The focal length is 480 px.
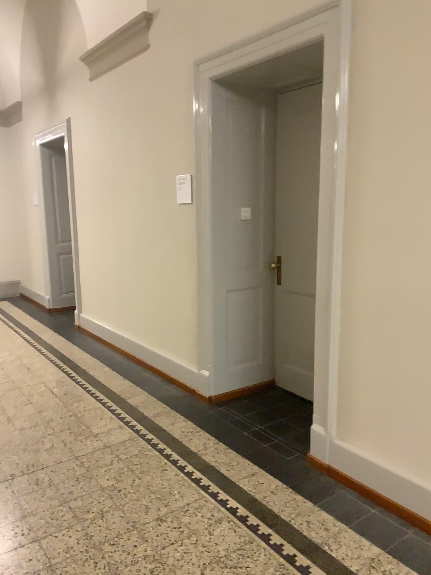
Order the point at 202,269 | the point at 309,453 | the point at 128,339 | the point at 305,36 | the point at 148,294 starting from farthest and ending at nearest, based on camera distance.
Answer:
the point at 128,339
the point at 148,294
the point at 202,269
the point at 309,453
the point at 305,36

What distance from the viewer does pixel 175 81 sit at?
146 inches

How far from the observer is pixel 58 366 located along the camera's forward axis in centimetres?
447

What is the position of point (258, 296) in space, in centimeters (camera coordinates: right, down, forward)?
(34, 12, 378)

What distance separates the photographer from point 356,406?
2545mm

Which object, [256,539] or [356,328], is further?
[356,328]

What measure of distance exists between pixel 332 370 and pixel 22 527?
1.74m

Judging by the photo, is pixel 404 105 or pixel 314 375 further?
pixel 314 375

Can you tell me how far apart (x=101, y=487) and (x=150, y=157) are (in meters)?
2.67

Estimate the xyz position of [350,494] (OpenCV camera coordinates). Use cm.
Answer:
(70, 111, 248)

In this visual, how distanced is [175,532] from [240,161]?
8.05ft

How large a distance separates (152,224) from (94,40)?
212 cm

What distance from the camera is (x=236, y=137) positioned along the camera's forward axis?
3.47m

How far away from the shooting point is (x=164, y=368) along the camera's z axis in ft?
13.8

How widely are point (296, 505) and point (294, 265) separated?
182cm

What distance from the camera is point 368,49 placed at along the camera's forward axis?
2277 mm

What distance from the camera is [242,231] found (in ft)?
11.9

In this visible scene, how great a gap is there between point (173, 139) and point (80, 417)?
2243 mm

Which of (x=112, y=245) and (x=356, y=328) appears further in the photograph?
(x=112, y=245)

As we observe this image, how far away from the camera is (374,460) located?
2441mm

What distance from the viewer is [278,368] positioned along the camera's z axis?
3887 mm

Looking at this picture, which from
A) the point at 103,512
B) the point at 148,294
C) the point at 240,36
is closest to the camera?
the point at 103,512

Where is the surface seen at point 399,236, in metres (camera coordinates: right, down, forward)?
(0.86, -0.21, 2.23)
